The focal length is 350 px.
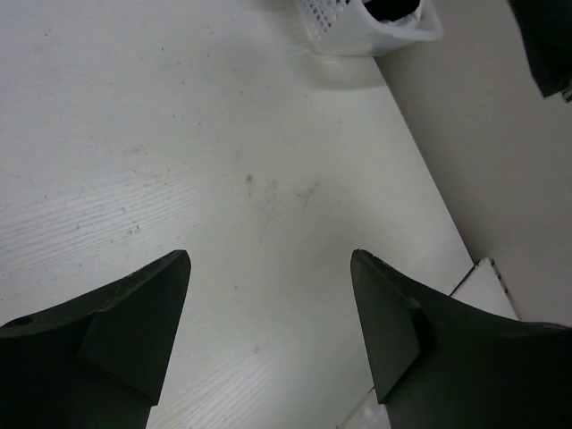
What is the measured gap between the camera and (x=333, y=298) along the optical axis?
0.397 metres

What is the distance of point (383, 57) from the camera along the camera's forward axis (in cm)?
65.2

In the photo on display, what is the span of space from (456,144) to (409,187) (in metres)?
0.146

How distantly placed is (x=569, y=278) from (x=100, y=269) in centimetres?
68.3

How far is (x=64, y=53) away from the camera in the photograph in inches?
11.67

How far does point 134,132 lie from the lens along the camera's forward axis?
31.3 centimetres

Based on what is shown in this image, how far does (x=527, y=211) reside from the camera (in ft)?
1.889

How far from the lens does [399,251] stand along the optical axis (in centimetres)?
49.8

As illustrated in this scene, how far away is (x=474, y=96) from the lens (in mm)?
578

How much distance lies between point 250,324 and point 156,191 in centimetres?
14.9

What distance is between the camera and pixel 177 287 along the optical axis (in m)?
0.137

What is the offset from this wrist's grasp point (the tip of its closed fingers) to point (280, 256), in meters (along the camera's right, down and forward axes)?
(0.006, 0.022, 0.220)

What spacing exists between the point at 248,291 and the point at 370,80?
0.439 meters

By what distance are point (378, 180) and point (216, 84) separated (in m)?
0.271

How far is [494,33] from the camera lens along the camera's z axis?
533 millimetres

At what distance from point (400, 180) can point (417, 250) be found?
11.5 cm

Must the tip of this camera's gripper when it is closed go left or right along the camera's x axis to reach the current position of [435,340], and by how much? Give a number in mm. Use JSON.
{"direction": "right", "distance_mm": 36}

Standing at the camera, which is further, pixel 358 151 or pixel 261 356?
pixel 358 151

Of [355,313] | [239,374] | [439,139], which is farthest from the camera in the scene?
[439,139]

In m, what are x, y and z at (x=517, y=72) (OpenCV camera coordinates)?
(0.365, -0.224, 0.527)

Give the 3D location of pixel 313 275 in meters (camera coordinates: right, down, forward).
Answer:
(0.038, 0.063, 0.389)

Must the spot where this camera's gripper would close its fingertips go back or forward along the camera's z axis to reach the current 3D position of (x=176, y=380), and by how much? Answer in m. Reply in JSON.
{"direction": "forward", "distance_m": 0.124}

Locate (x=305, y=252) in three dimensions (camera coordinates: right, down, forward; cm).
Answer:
(2.9, 3.7, 39.2)

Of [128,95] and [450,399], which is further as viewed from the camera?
[128,95]

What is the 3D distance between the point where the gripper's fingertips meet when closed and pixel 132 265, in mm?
173

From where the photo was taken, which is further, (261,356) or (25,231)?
(261,356)

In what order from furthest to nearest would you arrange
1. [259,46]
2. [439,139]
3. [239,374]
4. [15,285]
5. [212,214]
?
[439,139], [259,46], [212,214], [239,374], [15,285]
